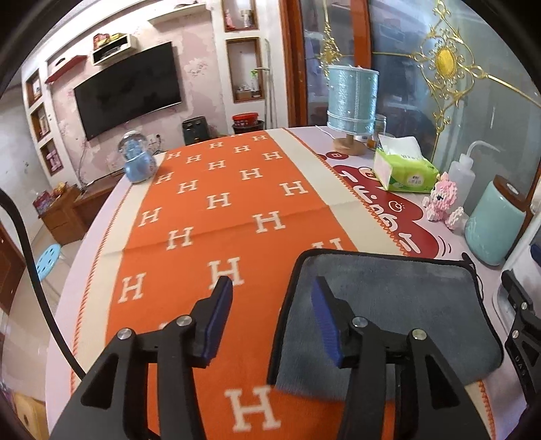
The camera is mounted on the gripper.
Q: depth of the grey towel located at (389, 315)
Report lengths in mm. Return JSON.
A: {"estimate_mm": 189}
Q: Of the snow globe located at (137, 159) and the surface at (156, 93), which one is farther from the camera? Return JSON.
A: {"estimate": "surface at (156, 93)"}
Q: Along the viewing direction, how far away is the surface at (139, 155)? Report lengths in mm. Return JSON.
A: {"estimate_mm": 478}
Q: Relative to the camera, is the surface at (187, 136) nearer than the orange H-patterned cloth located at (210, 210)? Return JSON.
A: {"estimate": false}
